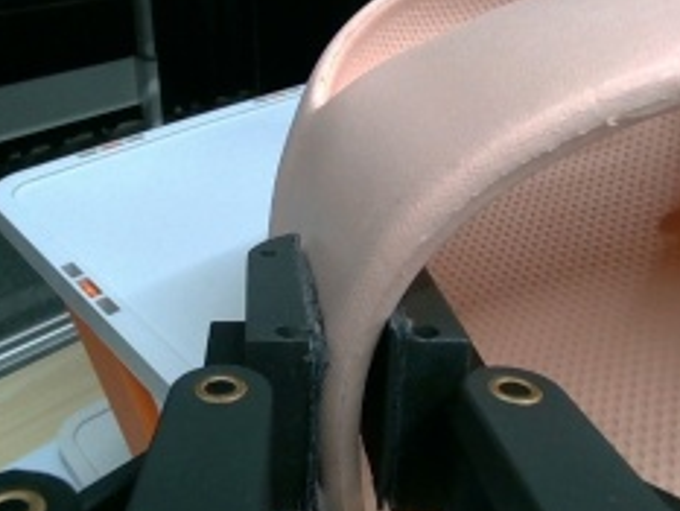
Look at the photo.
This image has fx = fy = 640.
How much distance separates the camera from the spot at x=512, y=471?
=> About 61 mm.
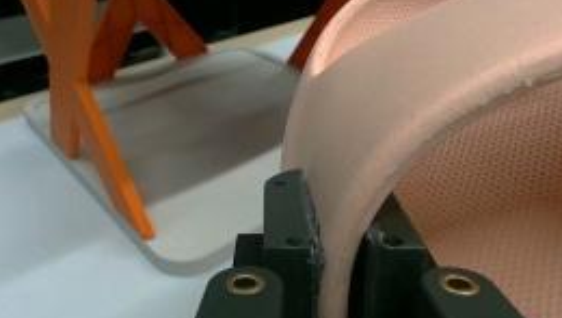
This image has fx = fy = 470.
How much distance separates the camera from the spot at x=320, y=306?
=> About 79 mm.
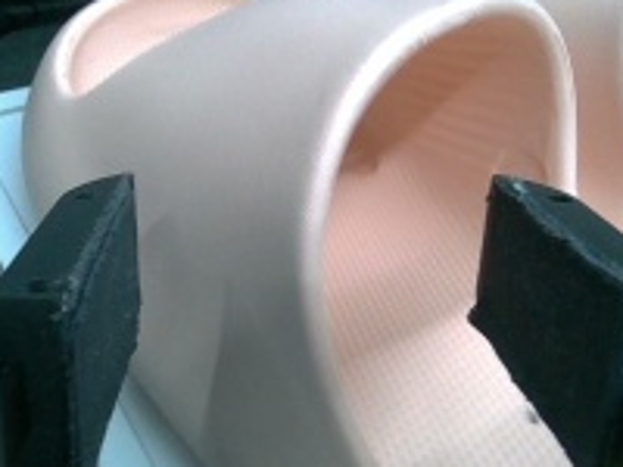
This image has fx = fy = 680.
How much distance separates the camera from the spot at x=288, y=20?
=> About 130 mm.
